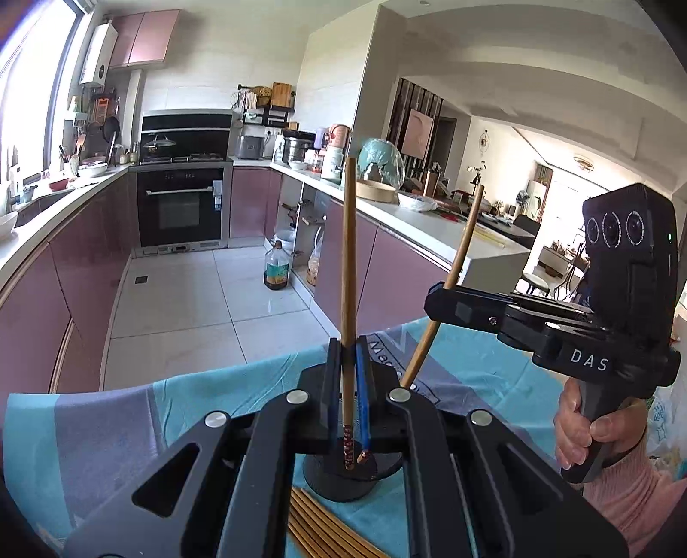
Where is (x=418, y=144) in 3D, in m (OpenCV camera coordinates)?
(1.022, -1.884, 3.279)

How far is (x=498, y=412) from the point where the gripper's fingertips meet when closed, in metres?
0.395

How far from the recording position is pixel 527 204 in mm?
4844

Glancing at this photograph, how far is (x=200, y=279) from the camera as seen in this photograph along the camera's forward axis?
5.685ft

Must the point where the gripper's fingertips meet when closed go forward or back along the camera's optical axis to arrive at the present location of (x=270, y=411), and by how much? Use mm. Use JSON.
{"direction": "back", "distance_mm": 61}

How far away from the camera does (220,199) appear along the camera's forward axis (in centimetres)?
195.1

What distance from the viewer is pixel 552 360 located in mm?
123

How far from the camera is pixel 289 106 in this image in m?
2.240

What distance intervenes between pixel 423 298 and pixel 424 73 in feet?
10.261

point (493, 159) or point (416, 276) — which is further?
point (493, 159)

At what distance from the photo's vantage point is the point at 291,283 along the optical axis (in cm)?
189.3

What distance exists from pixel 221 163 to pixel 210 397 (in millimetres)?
2023

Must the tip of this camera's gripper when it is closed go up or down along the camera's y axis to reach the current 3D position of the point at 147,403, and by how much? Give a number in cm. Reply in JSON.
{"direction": "down", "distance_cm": 12.7}

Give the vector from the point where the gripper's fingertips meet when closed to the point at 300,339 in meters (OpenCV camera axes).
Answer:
(-0.254, 0.313, 1.324)

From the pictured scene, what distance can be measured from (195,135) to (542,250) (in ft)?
17.690

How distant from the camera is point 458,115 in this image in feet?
11.215

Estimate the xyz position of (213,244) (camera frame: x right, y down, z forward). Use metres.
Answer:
(-1.166, -0.291, 2.107)

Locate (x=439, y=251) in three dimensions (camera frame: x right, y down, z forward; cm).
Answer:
(29.1, -8.1, 78.3)

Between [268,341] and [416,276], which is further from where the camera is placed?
[268,341]

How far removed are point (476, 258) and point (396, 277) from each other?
328 mm

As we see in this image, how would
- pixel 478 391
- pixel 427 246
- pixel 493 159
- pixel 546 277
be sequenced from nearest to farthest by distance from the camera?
pixel 478 391
pixel 427 246
pixel 546 277
pixel 493 159

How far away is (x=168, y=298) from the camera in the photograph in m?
1.469

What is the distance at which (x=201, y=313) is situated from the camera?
144.2 cm

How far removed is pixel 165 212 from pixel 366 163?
1.617 m

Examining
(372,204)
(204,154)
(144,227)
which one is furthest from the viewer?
(204,154)

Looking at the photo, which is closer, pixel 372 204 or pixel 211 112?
pixel 372 204

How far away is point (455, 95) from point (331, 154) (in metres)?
2.906
